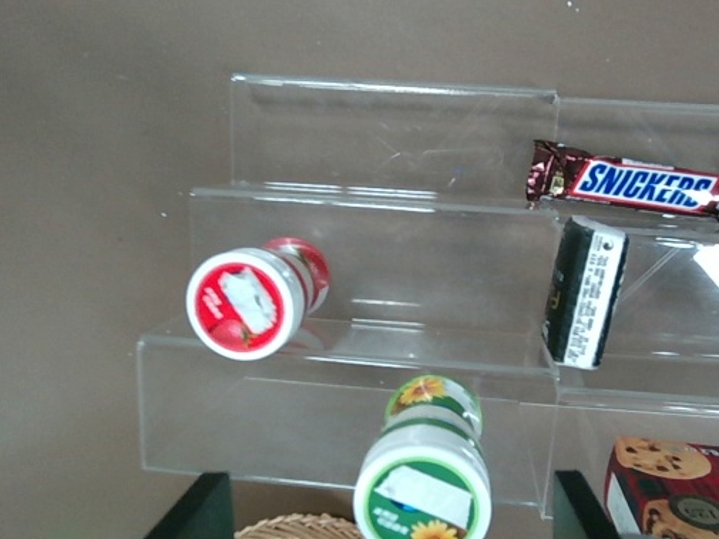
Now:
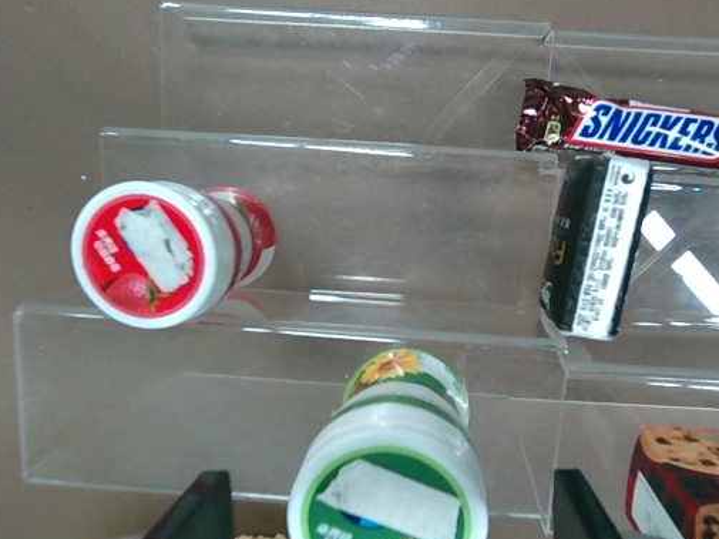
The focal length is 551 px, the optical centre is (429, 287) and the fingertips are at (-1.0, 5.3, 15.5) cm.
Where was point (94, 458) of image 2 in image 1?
[195, 452]
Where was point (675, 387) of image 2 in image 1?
[648, 406]
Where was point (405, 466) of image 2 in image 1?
[433, 471]
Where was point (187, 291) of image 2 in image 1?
[271, 333]
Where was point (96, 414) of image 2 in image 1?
[196, 418]
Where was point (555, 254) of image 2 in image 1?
[552, 300]
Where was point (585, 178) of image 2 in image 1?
[575, 245]
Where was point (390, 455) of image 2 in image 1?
[424, 463]
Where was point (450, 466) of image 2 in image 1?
[464, 471]
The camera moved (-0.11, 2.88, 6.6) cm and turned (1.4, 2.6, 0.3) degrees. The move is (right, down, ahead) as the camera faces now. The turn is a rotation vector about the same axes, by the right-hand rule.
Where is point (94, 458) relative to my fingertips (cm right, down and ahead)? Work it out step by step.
In image 1: (195, 452)
Lens distortion: small
With the camera's turn undone = (195, 452) rotated by (-1.4, -2.6, -0.3) degrees = (164, 472)
Parallax in x = 164 − 94 = 70 px
Pixels from centre = 164 − 429 = -265 px
Depth = (focal length × move right − pixels from centre × move ahead) ÷ parallax = (551 × (-0.11) − (-265) × 6.6) ÷ 70 = (-60.61 − (-1749)) ÷ 70 = 1688.39 ÷ 70 = 24.1 cm
Right of the camera ≈ -14.8 cm
Down from the camera ≈ 7.6 cm
Offset = (right, down, depth) − fingertips = (-14.8, 7.6, 24.1) − (-1.0, 5.3, 15.5) = (-13.8, 2.3, 8.6) cm
Between the fingers? no
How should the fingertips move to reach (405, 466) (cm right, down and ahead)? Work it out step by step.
In image 1: (433, 471)
Lens distortion: small
With the camera's turn undone = (433, 471) rotated by (-1.4, -2.6, -0.3) degrees = (409, 486)
Parallax in y = 486 − 466 = 20 px
Pixels from centre = 486 − 287 = 199 px
Depth = (focal length × move down − pixels from centre × move ahead) ÷ parallax = (551 × 2.88 − 199 × 6.6) ÷ 20 = (1586.88 − 1313.4) ÷ 20 = 273.48 ÷ 20 = 13.7 cm
Right of the camera = (x − centre x) × depth ÷ focal length = (405 − 429) × 13.7 ÷ 551 = -0.6 cm
Down from the camera = (y − centre y) × depth ÷ focal length = (466 − 287) × 13.7 ÷ 551 = 4.5 cm
Offset = (right, down, depth) − fingertips = (-0.6, 4.5, 13.7) − (-1.0, 5.3, 15.5) = (0.4, -0.8, -1.8) cm
Between the fingers? yes
